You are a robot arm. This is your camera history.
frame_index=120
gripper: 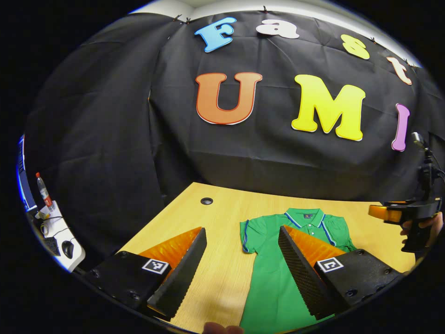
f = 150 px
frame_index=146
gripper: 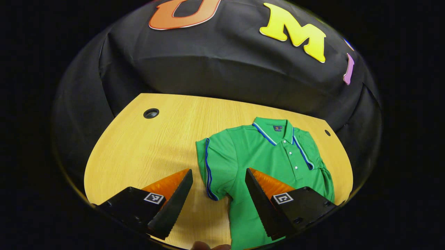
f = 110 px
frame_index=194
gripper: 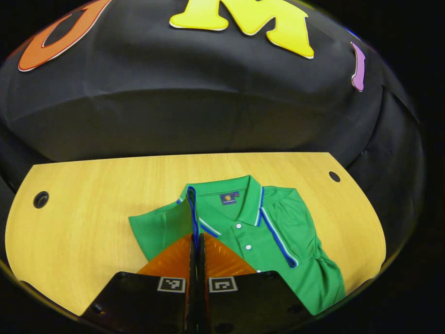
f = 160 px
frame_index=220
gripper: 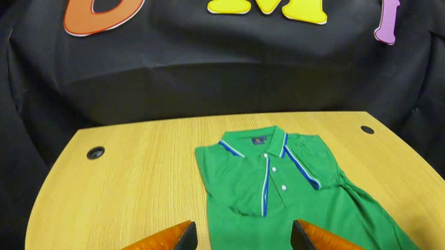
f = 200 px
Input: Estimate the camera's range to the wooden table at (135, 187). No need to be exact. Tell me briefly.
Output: The wooden table at (135, 187) sits about 33cm away.
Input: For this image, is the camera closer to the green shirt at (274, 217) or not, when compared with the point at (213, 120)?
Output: yep
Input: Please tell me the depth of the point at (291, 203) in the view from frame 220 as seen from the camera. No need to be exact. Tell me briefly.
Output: Roughly 28cm from the viewpoint.
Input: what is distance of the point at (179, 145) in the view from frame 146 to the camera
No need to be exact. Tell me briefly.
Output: Depth: 24cm.
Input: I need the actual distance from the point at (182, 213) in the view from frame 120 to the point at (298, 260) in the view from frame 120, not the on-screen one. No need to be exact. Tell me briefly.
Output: approx 51cm
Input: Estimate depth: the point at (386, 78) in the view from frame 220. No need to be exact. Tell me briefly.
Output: It's about 55cm away.
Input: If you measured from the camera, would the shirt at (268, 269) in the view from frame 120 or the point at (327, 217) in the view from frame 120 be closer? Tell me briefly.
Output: Pretty sure it's the shirt at (268, 269) in the view from frame 120.
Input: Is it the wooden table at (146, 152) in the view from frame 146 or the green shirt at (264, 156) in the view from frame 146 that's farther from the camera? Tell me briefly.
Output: Farther: the green shirt
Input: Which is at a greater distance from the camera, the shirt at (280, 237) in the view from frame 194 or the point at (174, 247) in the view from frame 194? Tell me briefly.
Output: It's the shirt at (280, 237) in the view from frame 194.
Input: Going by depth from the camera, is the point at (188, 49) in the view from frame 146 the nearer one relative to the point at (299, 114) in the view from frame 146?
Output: yep
